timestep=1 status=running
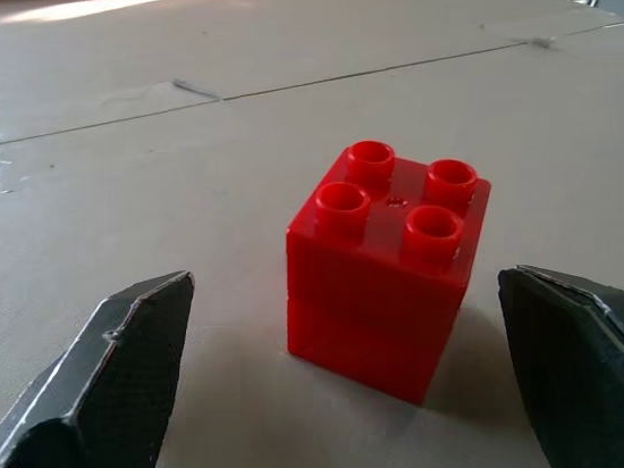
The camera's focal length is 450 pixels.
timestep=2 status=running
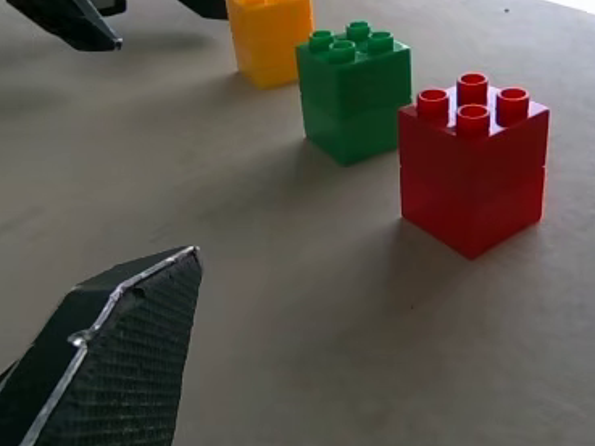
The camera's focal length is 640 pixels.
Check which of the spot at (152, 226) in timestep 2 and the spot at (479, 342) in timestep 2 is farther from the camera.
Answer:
spot at (152, 226) in timestep 2
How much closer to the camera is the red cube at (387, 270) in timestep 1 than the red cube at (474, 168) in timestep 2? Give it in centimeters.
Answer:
8.6
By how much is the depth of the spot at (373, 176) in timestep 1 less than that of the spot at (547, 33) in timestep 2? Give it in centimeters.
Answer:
21.1
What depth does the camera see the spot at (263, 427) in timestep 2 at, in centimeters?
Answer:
14.1
